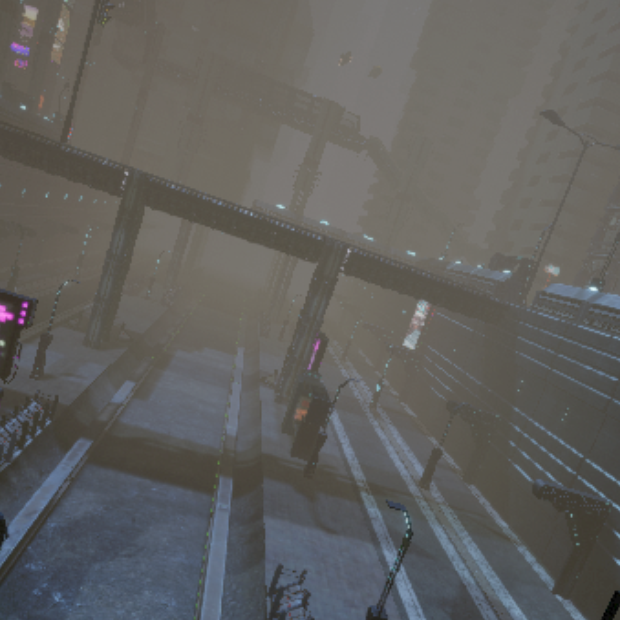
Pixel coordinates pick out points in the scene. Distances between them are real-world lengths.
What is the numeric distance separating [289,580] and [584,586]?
1439 cm

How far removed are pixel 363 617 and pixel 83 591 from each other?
9225mm

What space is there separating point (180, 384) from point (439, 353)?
2292 centimetres

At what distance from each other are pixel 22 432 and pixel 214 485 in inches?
358

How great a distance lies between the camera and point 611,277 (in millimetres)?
51054

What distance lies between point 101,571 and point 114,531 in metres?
2.57

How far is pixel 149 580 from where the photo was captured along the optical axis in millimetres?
19287

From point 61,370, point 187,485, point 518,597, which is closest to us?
point 518,597

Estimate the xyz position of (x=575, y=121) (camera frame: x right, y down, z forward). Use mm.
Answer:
(32139, -22341, 72590)

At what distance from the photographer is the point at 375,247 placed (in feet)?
245

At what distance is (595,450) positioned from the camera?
27.7 meters

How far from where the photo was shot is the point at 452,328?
50083mm

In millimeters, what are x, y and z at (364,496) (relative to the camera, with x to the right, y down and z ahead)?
(2871, 9854, 29712)

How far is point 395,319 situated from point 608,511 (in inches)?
1743

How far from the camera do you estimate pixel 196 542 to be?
22.5 metres

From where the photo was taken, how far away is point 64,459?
2414cm

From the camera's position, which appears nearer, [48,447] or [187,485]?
[48,447]

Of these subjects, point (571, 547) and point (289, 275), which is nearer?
point (571, 547)

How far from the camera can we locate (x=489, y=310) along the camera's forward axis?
41153mm

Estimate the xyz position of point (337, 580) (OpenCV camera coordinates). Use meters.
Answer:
(1.03, 10.18, 20.99)

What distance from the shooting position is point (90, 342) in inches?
1551

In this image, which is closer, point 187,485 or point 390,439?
point 187,485

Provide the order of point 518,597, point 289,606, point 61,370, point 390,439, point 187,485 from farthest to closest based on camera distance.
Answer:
point 390,439
point 61,370
point 187,485
point 518,597
point 289,606
